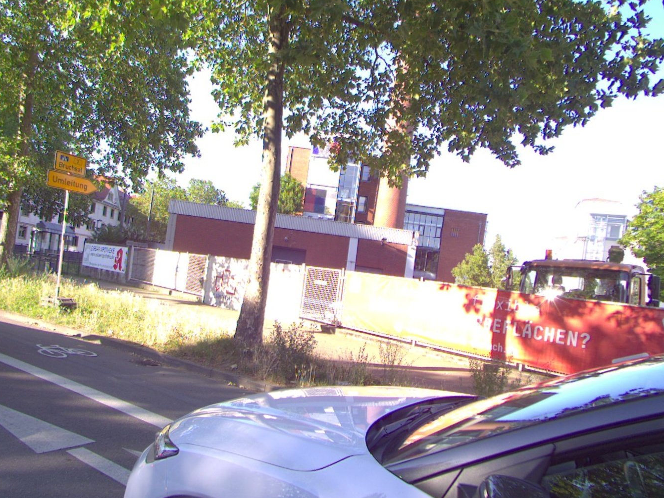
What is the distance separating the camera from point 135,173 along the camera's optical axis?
18547mm

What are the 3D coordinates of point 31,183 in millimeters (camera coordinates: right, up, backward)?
(-9606, 2030, -15002)

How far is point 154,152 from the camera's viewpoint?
20.1 metres

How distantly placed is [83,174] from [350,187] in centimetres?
5404

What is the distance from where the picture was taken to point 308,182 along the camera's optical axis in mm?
54899

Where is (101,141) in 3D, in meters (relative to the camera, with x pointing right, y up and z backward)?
(-8.94, 4.01, -18.45)

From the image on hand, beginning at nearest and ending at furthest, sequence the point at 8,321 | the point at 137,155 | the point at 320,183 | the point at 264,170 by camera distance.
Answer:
the point at 264,170 → the point at 8,321 → the point at 137,155 → the point at 320,183

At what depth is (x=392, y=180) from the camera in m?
10.6

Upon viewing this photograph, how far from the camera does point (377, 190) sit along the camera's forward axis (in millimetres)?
57012

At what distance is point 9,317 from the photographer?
9.51 meters

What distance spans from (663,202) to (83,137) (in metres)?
27.8

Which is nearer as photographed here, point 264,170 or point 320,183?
point 264,170

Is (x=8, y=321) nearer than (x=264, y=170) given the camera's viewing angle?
No

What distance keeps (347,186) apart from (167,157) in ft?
149

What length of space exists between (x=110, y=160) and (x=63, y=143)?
35.7 meters

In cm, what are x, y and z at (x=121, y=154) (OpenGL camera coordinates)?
(-896, 387, -2031)

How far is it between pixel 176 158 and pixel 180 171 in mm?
1604

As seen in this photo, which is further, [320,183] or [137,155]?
[320,183]

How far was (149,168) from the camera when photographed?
815 inches

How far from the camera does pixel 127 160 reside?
803 inches

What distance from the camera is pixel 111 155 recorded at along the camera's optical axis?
20.4 metres

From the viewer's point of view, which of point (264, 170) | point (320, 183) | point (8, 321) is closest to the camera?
point (264, 170)

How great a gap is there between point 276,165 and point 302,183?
2206 inches
